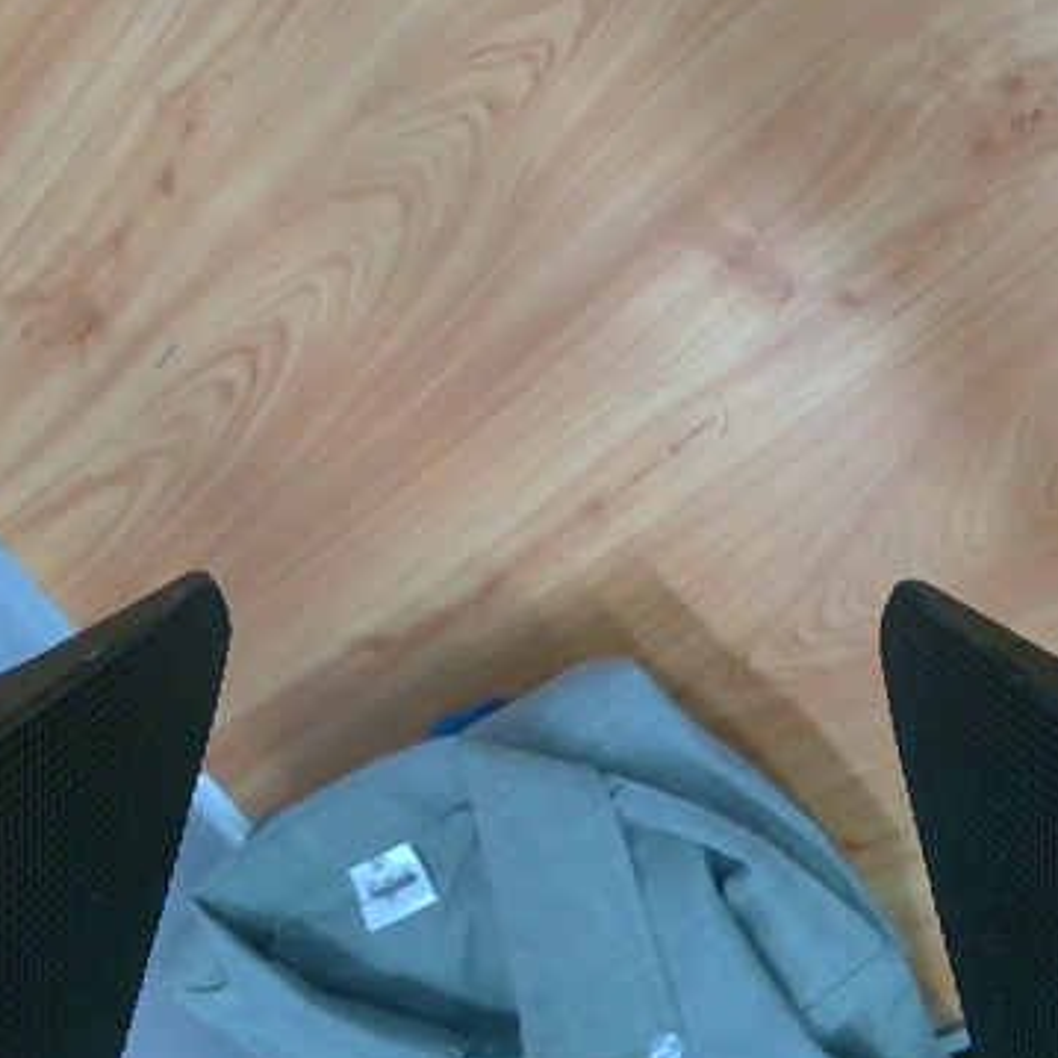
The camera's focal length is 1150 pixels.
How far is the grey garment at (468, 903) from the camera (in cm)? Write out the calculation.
Physical span ≈ 23.8 cm
Edge pixels: (195, 903), (873, 903)
Apparent span = 873 − 195 = 678 px
Distance from the camera = focal length × physical span / apparent span = 1150 × 23.8 / 678 = 40.4 cm
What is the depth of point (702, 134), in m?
0.359
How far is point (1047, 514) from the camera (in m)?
0.372
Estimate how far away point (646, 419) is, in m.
0.395
